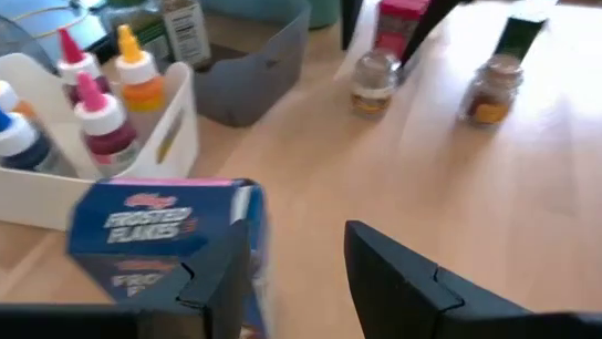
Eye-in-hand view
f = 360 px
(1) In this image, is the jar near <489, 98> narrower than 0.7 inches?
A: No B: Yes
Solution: A
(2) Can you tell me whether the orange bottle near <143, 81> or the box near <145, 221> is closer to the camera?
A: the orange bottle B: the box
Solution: B
